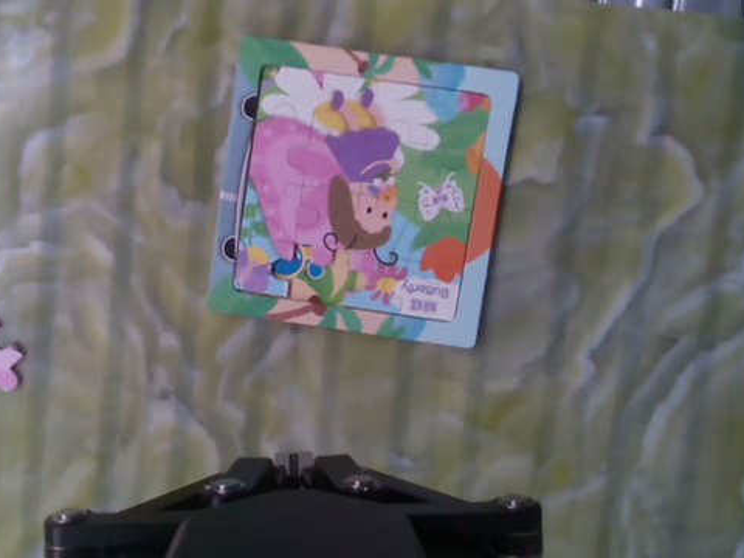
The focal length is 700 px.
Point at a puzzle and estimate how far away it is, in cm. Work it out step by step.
Location: (369, 146)
Edge pixels: (344, 328), (381, 56)
Apparent size = √((381 - 344)² + (328 - 56)²) = 275 px
Physical size ≈ 14.6 cm
Depth = focal length · physical size / apparent size = 700 · 14.6 / 275 = 37.2 cm
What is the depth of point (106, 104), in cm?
37.8
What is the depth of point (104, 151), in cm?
38.0
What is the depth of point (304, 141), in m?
0.37
